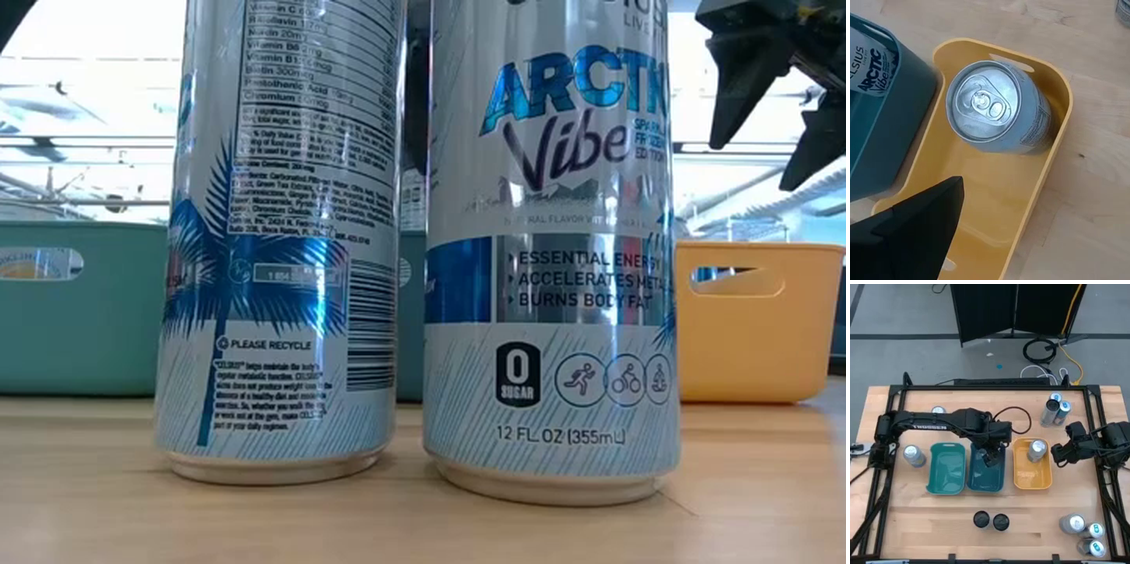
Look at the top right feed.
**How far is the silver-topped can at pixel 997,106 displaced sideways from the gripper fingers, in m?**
Approximately 0.029 metres left.

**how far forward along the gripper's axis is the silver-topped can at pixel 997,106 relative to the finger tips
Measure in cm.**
6.4 centimetres forward.

